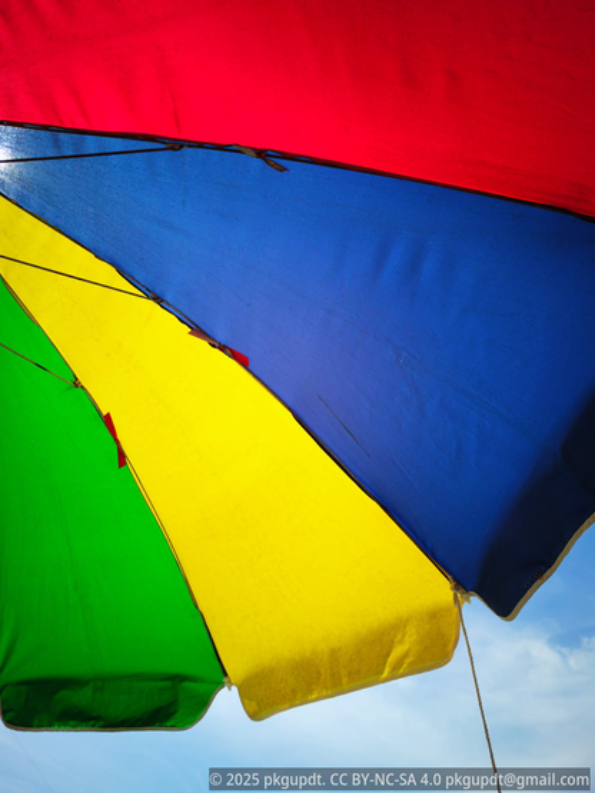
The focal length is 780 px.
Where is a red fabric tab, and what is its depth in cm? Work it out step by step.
Position in the image: (116, 439)
Edge pixels: (106, 413), (123, 466)
Apparent size = sqrt((123 - 106)^2 + (466 - 413)^2) = 56 px
Actual size: about 9.0 cm
Distance from the camera = focal length * actual size / apparent size = 780 * 9.0 / 56 = 125.4 cm
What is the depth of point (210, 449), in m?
1.232
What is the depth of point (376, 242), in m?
1.011
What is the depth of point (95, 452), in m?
1.280
